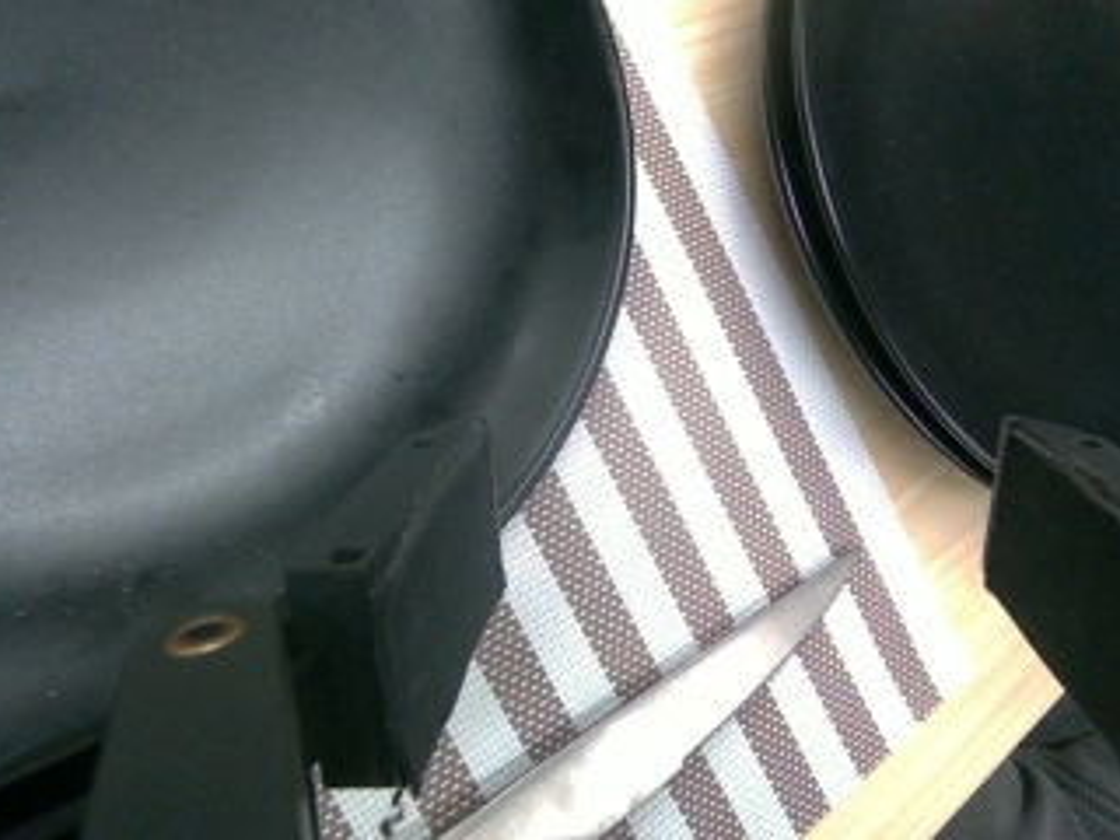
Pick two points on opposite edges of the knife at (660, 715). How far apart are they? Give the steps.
Real span ≈ 1.8 cm
Endpoints: (644, 692), (689, 755)
Span in pixels = √((689 − 644)² + (755 − 692)²) = 77 px
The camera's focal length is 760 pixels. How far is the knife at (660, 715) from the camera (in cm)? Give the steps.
Depth = focal length × real span ÷ span in pixels = 760 × 1.8 ÷ 77 = 17.8 cm
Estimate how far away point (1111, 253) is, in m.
0.248
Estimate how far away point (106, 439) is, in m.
0.127
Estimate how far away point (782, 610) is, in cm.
18.9
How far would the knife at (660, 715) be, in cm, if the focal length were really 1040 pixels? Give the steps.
Depth = focal length × real span ÷ span in pixels = 1040 × 1.8 ÷ 77 = 24.3 cm
